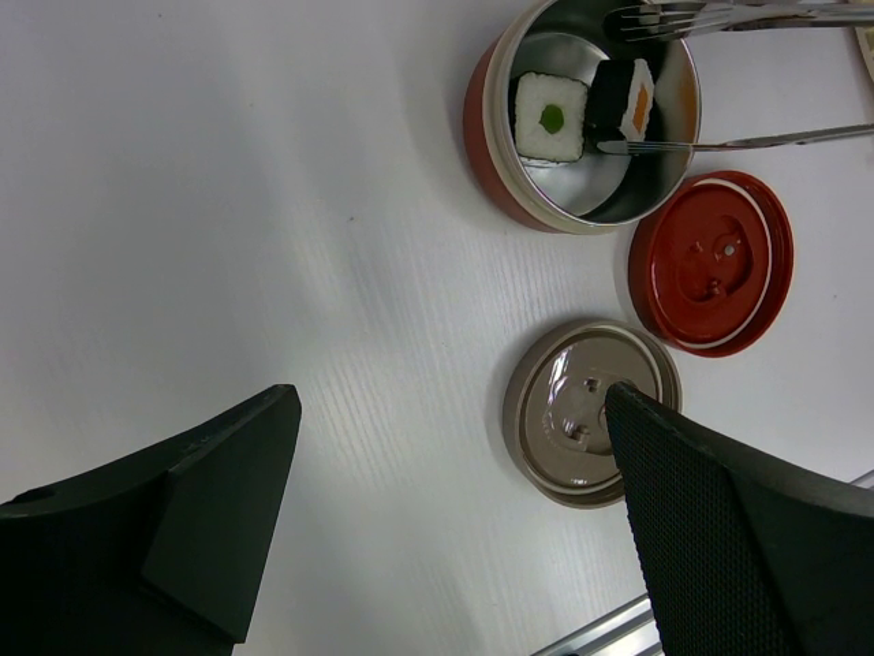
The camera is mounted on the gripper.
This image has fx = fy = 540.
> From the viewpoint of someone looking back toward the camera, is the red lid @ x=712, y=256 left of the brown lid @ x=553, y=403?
yes
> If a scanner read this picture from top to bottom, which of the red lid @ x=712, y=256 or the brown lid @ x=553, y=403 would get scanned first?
the red lid
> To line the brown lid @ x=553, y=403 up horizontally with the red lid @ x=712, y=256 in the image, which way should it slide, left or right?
right
